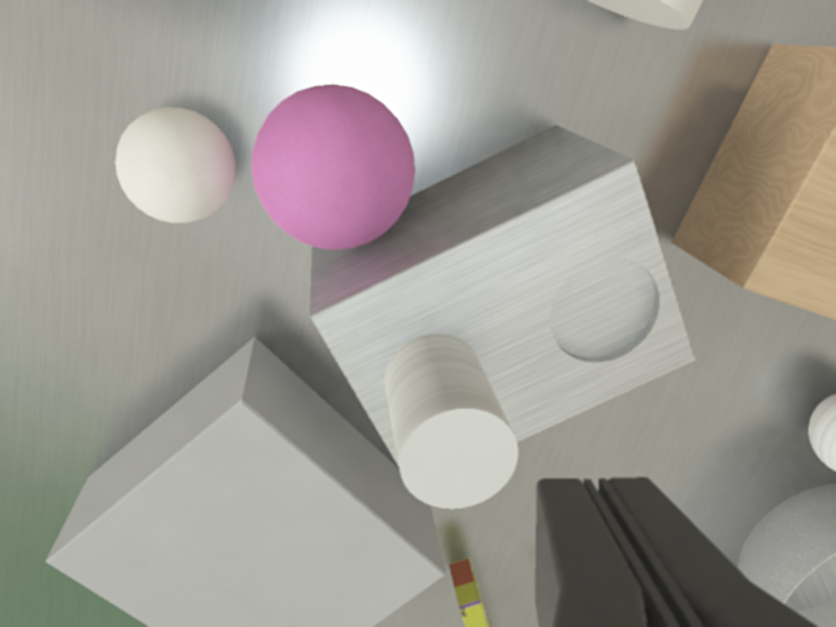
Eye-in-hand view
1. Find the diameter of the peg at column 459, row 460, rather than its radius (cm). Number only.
3.2
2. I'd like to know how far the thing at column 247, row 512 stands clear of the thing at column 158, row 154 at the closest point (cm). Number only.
5.9
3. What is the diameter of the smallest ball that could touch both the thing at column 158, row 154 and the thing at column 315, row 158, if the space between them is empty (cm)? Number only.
0.7
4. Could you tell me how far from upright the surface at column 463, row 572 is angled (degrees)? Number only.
0
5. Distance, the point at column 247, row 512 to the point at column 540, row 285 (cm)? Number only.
14.3
